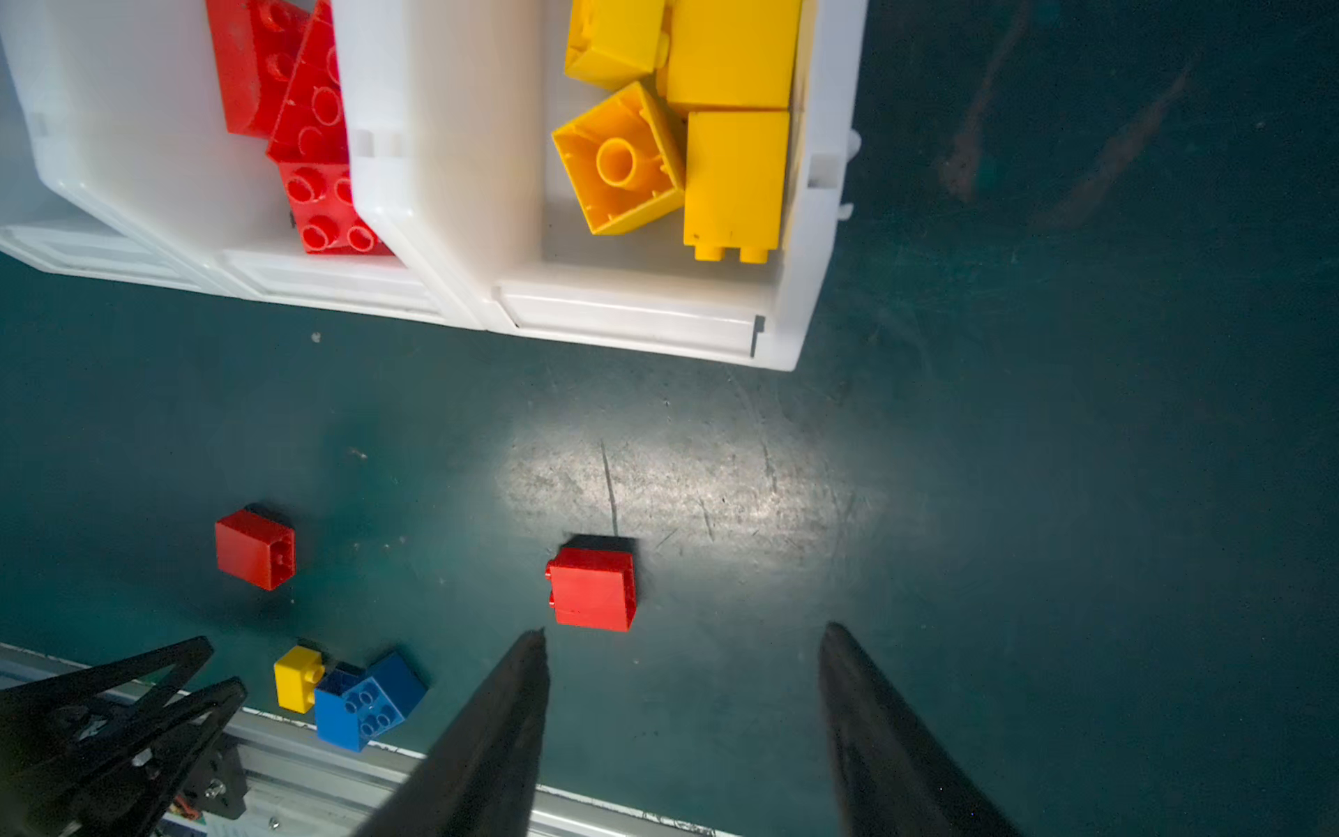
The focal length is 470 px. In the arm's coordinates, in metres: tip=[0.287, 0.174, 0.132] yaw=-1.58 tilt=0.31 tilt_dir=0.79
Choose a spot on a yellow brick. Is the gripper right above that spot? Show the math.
Yellow brick: pixel (736, 141)
Spot straight below the gripper: (728, 441)
Error right in the picture ≈ 0.003 m
Error up in the picture ≈ 0.107 m
Picture right, in the arm's axes = (cos(yaw), sin(yaw)) = (cos(-1.58), sin(-1.58)) = (-0.009, -1.000)
Picture up, in the arm's axes = (-sin(yaw), cos(yaw)) = (1.000, -0.009)
Move = error right * picture right + error up * picture up = 0.003 * (-0.009, -1.000) + 0.107 * (1.000, -0.009) = (0.107, -0.004) m
Goal = tip + move = (0.287, 0.174) + (0.107, -0.004) = (0.394, 0.170) m
Distance to move = sqrt(0.107^2 + (-0.004)^2) = 0.107 m
Lined up (within 0.02 m)? 0.107 >= 0.02, so no
